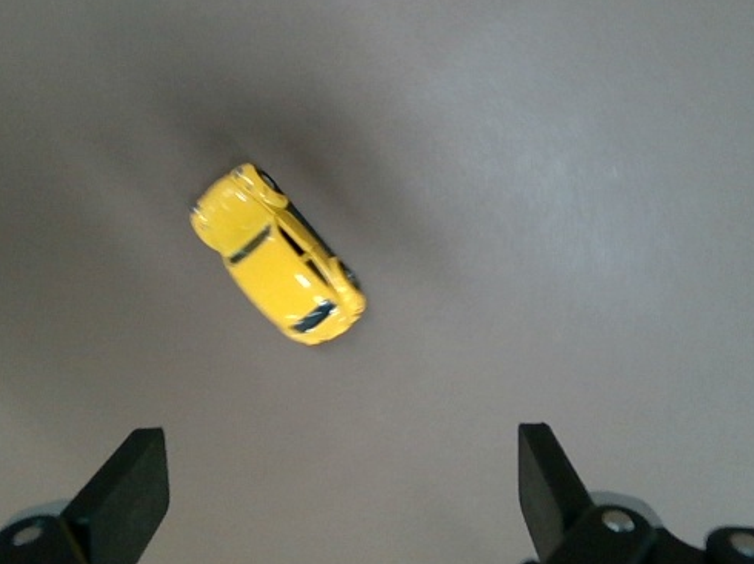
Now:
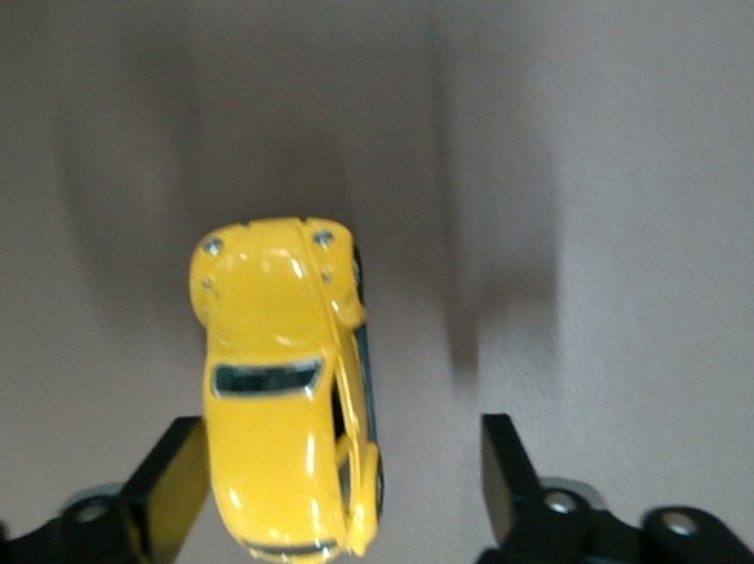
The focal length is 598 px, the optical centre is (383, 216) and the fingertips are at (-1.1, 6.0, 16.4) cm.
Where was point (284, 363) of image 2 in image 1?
[252, 236]
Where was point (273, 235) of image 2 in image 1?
[219, 188]
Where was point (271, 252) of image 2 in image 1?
[222, 195]
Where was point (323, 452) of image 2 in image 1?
[294, 261]
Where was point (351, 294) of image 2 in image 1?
[266, 189]
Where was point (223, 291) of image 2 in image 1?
[211, 223]
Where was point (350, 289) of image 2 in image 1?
[264, 187]
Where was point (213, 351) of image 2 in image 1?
[222, 250]
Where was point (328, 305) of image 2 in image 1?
[258, 198]
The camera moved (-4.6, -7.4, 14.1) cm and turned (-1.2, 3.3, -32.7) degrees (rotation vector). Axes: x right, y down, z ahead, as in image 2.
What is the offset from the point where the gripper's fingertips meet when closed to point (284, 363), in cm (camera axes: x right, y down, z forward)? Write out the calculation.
Same point in image 1: (252, 236)
Lens distortion: small
Without the rotation = (252, 236) rotated by (1.2, -3.3, 32.7) degrees = (231, 140)
Disparity in y = 140 - 363 = -223 px
Pixels from centre = 140 - 216 = -76 px
Depth = (focal length * move down - pixels from centre * move ahead) / disparity = (598 * (-7.4) - (-76) * 14.1) / (-223) = (-4425.2 - (-1071.6)) / (-223) = -3353.6 / (-223) = 15.0 cm
Right of the camera = (x - centre x) * depth / focal length = (284 - 383) * 15.0 / 598 = -2.5 cm
Down from the camera = (y - centre y) * depth / focal length = (363 - 216) * 15.0 / 598 = 3.7 cm
From the fingertips = (right, down, depth) - fingertips = (-2.5, 3.7, 15.0) - (-1.1, 6.0, 16.4) = (-1.4, -2.3, -1.4) cm
Between the fingers? no
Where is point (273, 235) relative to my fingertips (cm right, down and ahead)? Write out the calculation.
Same point in image 1: (219, 188)
Lens distortion: small
Without the rotation = (219, 188) rotated by (1.2, -3.3, 32.7) degrees = (228, 80)
Disparity in y = 80 - 235 = -155 px
Pixels from centre = 80 - 216 = -136 px
Depth = (focal length * move down - pixels from centre * move ahead) / disparity = (598 * (-7.4) - (-136) * 14.1) / (-155) = (-4425.2 - (-1917.6)) / (-155) = -2507.6 / (-155) = 16.2 cm
Right of the camera = (x - centre x) * depth / focal length = (273 - 383) * 16.2 / 598 = -3.0 cm
Down from the camera = (y - centre y) * depth / focal length = (235 - 216) * 16.2 / 598 = 0.5 cm
From the fingertips = (right, down, depth) - fingertips = (-3.0, 0.5, 16.2) - (-1.1, 6.0, 16.4) = (-1.9, -5.5, -0.2) cm
Between the fingers? no
